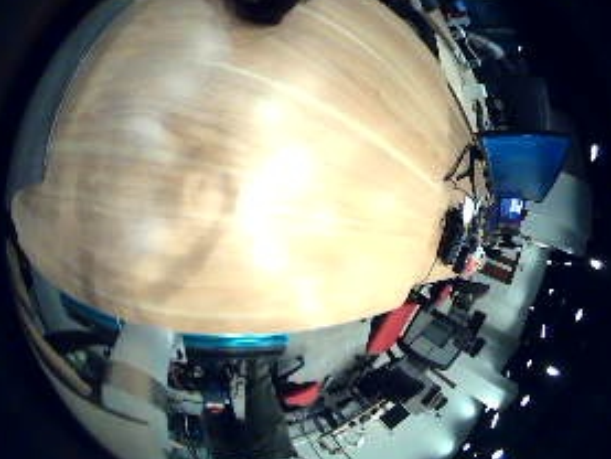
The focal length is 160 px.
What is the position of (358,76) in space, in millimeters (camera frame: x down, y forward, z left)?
(-218, 170, -77)

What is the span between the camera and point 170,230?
0.14 metres

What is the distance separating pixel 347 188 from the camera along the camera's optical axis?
21.0cm

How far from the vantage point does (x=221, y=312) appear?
0.600 ft

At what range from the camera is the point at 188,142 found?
0.12 m

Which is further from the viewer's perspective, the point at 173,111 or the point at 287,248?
the point at 287,248

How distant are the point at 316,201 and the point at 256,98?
0.442ft

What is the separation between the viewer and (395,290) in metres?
0.34

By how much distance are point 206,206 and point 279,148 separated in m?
0.10

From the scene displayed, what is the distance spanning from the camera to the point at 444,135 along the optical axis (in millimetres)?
300

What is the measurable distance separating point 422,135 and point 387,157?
0.450 ft

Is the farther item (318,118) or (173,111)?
(318,118)

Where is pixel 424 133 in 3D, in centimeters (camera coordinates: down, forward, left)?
(-19.4, 25.9, -25.0)

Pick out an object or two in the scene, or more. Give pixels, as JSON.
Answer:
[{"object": "blue screen", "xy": [523, 166]}]

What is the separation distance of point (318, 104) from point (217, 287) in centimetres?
24.6

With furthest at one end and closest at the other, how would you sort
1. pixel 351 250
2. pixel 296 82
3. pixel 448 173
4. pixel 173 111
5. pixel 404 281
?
pixel 448 173 > pixel 404 281 > pixel 351 250 > pixel 296 82 > pixel 173 111

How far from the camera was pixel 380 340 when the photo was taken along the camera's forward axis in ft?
3.26

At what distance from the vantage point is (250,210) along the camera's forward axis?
0.547 ft
